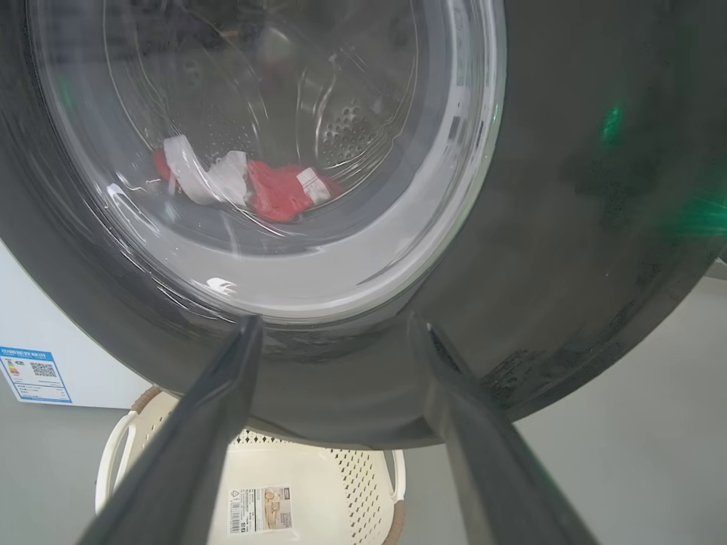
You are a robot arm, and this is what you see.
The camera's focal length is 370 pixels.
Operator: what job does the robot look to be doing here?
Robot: Handling laundry at a machine
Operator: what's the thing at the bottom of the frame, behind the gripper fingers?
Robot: A cream plastic laundry basket
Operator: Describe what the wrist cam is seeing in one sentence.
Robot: A gripper faces the round glass door of a front-loading washer or dryer with red and white fabric inside, and a cream basket sits on the floor below.
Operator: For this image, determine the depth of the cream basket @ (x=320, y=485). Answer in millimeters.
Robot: 503
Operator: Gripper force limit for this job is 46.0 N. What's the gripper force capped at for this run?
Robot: The gripper force is capped at 46.0 N.
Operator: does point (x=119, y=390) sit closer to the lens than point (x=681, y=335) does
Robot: yes
